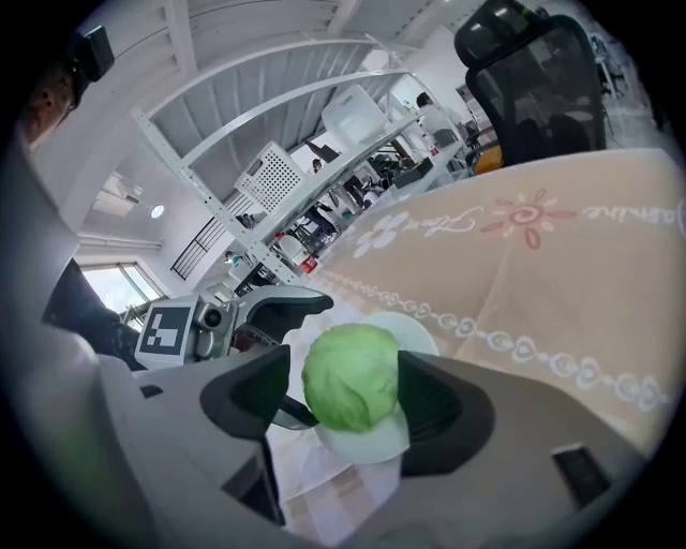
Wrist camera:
1. Give me the range from the camera to the surface at (x=243, y=282).
1966 mm.
2. Say the depth of the surface at (x=308, y=193).
602 mm.
3. Quick check: how far is the surface at (x=393, y=190) from the surface at (x=308, y=193)?
925 mm.
4. Tell me how far into the scene the surface at (x=313, y=146) sits, measured from the camera.
700 mm.
5. closer one? the surface at (x=431, y=344) / the surface at (x=357, y=148)
The surface at (x=431, y=344).
6. what depth is the surface at (x=243, y=315) at
152 mm.
7. Judging from the image, how far is the surface at (x=243, y=315) from the surface at (x=357, y=148)?
840 mm.
8. Along the viewing direction, how far away is the surface at (x=393, y=190)?
1245 mm.
